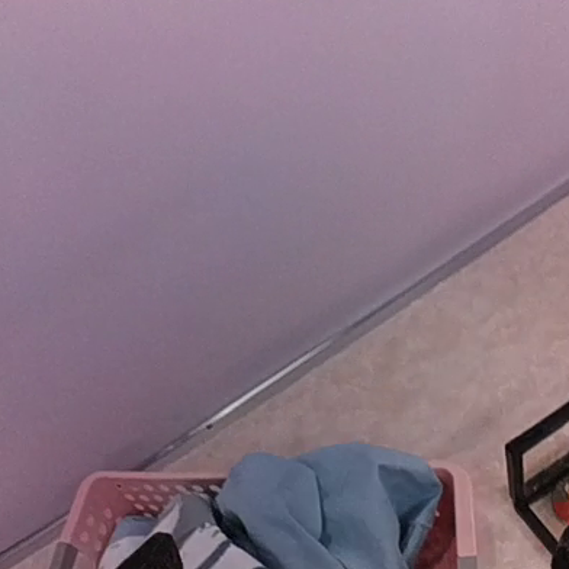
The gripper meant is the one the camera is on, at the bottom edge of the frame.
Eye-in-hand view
Forward gap along the approach axis between gripper tips and the basket located at [108, 497], in cm? Roughly is fine. Digits only. Answer: 19
For alignment with the light blue clothing located at [337, 518], would you move the gripper left or right? Answer: left
side-to-side offset of the basket located at [108, 497] from fingertips
I need it in cm. Roughly is fine. Answer: 20 left
How far ahead of your fingertips is the light blue clothing located at [337, 518], counting only the way the gripper faces, in cm? Roughly is fine. Digits only. Answer: 14
